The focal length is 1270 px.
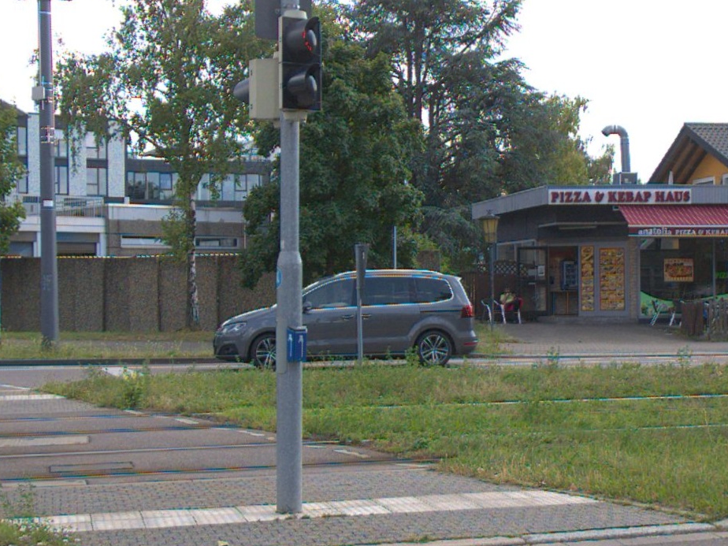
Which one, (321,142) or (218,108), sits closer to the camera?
(321,142)

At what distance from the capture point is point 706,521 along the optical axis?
7.48 meters

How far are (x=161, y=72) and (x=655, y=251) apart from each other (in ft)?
65.0

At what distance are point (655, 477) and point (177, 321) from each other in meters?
33.1

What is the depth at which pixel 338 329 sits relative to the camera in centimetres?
2257

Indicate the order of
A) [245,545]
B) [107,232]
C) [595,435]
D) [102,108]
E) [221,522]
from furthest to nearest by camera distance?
[107,232] > [102,108] > [595,435] > [221,522] > [245,545]

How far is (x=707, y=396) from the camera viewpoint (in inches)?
607

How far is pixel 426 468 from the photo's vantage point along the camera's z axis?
9.91 metres

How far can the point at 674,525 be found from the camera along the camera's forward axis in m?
7.33

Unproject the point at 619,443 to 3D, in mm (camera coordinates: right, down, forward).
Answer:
(2153, 1370, 10594)

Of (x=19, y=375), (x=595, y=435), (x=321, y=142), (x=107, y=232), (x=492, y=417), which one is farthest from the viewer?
(x=107, y=232)

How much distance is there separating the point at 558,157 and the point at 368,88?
32.9 metres

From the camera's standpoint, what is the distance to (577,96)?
76414mm

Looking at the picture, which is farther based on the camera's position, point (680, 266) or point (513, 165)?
point (513, 165)

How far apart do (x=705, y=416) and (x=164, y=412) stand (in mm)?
6265

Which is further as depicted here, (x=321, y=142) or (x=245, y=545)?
(x=321, y=142)

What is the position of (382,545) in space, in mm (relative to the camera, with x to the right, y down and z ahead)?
(106, 1466, 7179)

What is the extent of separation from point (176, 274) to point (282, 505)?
108ft

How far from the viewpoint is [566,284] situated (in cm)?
4068

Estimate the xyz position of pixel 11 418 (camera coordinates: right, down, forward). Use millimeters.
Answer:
(-3968, 1565, 14630)

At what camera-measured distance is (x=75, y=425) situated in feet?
44.9

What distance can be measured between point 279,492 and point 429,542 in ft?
5.09

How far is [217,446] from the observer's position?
11712mm
